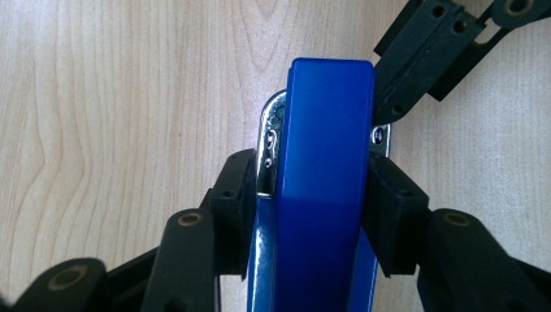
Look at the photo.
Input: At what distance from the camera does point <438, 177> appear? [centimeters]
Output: 12.3 cm
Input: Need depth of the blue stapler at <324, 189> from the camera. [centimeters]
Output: 7.0 cm
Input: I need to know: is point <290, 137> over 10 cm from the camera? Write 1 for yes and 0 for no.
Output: 0
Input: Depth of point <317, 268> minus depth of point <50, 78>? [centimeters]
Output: -8.2 cm
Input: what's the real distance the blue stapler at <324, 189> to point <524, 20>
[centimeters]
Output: 6.2 cm
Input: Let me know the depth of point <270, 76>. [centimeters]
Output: 13.7 cm
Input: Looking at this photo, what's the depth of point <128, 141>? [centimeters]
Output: 14.5 cm
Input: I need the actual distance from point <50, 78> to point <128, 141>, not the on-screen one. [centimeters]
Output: 6.0 cm
